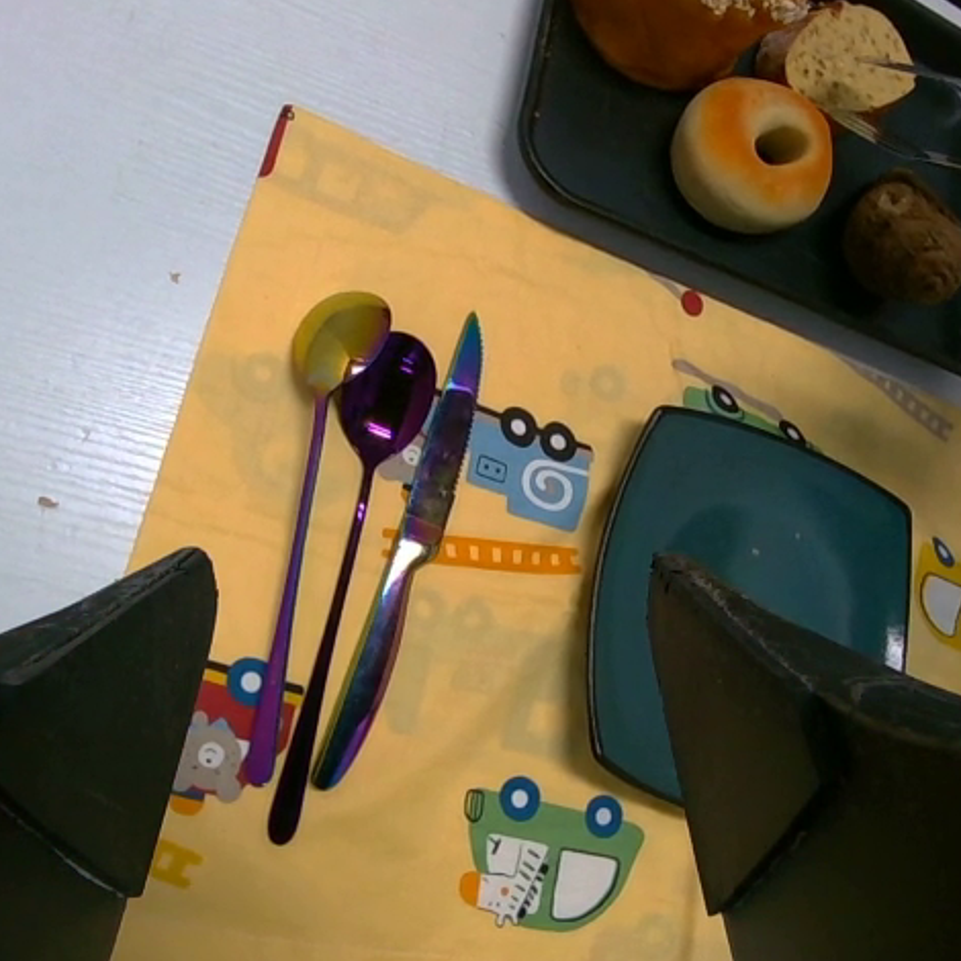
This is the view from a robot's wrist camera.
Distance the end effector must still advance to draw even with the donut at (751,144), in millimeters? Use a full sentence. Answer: Along the gripper's pointing direction, the donut at (751,144) lies ahead of the fingertips by 315 millimeters.
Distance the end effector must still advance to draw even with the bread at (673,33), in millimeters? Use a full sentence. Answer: Along the gripper's pointing direction, the bread at (673,33) lies ahead of the fingertips by 346 millimeters.
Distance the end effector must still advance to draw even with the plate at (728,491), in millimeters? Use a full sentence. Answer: Along the gripper's pointing direction, the plate at (728,491) lies ahead of the fingertips by 164 millimeters.
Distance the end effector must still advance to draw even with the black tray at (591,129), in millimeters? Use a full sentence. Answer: Along the gripper's pointing direction, the black tray at (591,129) lies ahead of the fingertips by 328 millimeters.
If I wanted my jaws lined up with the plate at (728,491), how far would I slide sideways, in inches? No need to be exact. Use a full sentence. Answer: Compared with the fingertips, the plate at (728,491) sits off to the side by 5 inches right.
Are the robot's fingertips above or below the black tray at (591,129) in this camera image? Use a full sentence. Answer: The robot's fingertips appear below the black tray at (591,129) in the camera image.
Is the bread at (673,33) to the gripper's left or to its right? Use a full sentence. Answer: Relative to the gripper, the bread at (673,33) is on the right.
